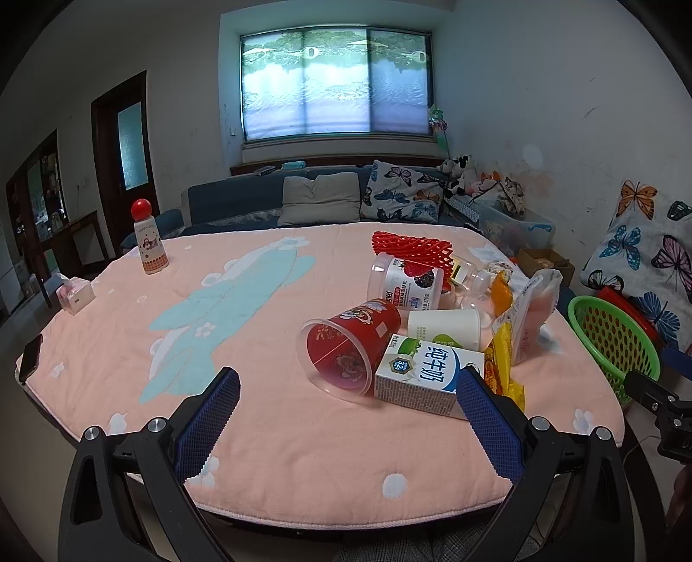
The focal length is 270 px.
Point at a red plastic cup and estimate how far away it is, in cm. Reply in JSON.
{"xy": [340, 350], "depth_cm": 31.4}
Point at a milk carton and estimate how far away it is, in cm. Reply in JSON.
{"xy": [416, 373], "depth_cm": 24.3}
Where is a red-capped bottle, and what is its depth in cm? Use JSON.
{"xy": [152, 252], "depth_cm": 53.8}
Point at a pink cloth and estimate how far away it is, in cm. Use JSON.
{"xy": [301, 457], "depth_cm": 21.1}
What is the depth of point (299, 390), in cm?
28.2
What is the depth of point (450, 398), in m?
0.22
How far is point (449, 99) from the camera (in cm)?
192.9
